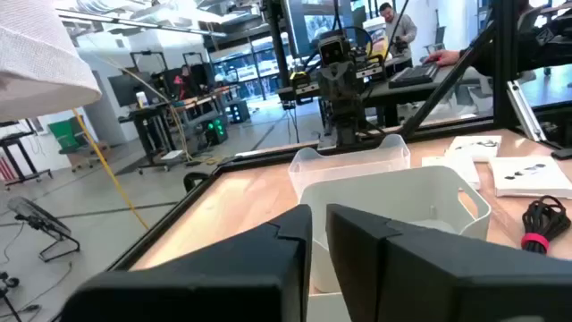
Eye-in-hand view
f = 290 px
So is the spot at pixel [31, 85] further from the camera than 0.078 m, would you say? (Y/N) Y
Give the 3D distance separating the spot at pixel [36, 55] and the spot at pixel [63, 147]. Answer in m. 5.562 m
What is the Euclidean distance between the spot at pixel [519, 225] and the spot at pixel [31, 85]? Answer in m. 0.491 m
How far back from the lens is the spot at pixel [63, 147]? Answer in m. 4.469 m
